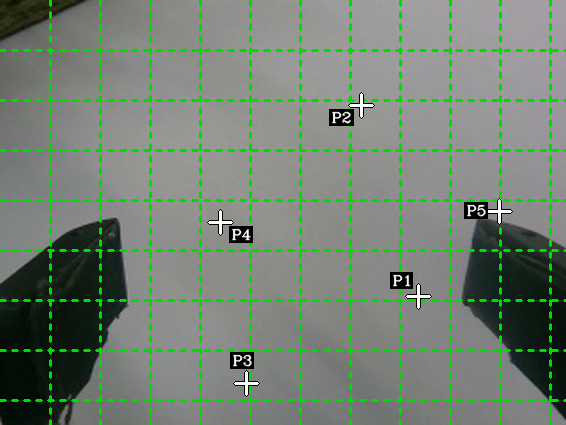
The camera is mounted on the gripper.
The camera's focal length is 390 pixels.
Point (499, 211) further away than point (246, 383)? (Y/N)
Y
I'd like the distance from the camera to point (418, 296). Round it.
About 7 in from the camera.
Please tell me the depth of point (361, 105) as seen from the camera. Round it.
About 10 in from the camera.
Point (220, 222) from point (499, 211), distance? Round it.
Roughly 6 in.
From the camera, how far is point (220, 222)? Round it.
Close to 8 in.
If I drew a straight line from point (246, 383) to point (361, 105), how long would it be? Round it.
7 in
